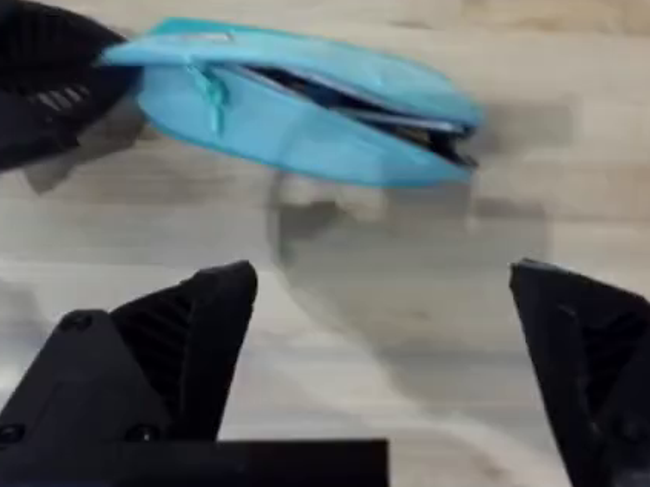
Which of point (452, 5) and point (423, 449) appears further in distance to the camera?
point (423, 449)

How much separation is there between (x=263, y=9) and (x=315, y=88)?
111 millimetres

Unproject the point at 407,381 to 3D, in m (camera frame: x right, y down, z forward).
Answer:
(0.063, 0.105, 0.422)

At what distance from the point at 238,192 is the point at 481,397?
23.7cm

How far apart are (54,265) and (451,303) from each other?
0.290 metres

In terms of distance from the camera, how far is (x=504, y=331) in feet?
1.351

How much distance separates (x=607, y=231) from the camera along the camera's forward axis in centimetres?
39.6

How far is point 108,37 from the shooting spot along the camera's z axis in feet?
1.090

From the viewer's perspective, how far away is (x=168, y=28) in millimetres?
380

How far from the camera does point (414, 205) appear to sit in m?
0.403

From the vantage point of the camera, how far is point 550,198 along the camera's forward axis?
0.395 metres

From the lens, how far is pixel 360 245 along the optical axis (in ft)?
1.344

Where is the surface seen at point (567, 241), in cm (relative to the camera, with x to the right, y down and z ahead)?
(17.9, -0.1, 39.9)

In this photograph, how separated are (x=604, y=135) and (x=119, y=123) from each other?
34.5 cm

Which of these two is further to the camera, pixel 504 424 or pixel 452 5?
pixel 504 424

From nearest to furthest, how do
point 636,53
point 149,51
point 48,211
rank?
point 149,51 < point 636,53 < point 48,211

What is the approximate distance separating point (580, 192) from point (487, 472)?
0.226 m

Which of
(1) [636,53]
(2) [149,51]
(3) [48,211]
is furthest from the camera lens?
(3) [48,211]

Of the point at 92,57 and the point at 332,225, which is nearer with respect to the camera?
the point at 92,57

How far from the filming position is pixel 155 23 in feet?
1.307

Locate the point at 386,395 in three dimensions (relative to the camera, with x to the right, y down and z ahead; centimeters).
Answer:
(4.7, 11.5, 42.5)

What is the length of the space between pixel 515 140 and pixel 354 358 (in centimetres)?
19.9

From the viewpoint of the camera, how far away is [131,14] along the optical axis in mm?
399
